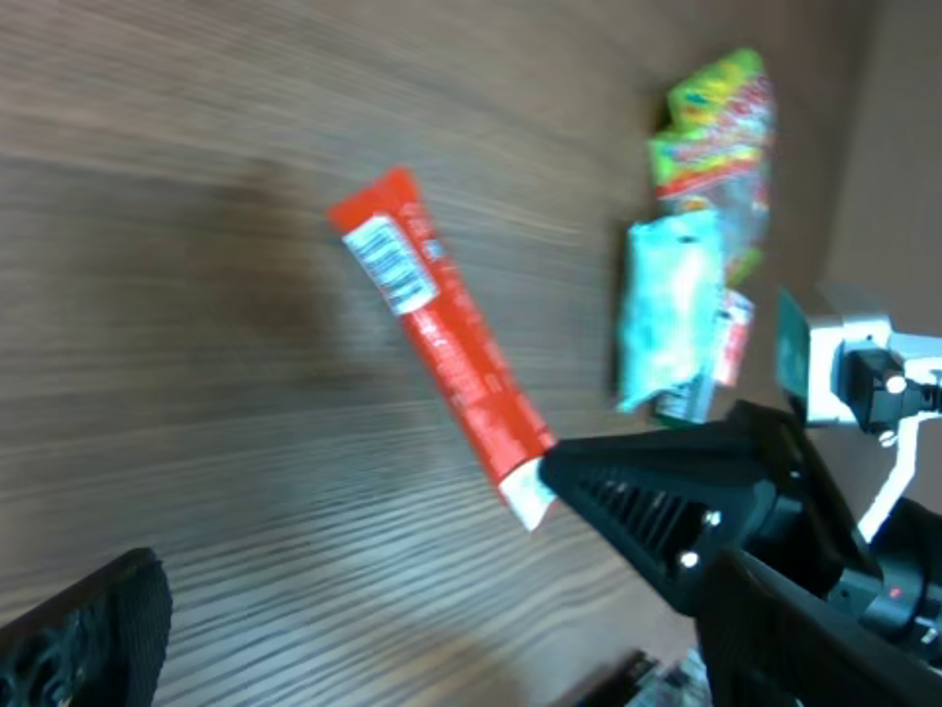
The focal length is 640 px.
can u tell if the red packet at x=381, y=218 is left or right of gripper
The red packet at x=381, y=218? left.

Given the wrist camera frame, should the end effector be moved up or down to point directly at the red packet at x=381, y=218?
Up, in its own frame.

How far forward of the tool tip is the red packet at x=381, y=218, along the tool axis, in mm?
140 mm forward.

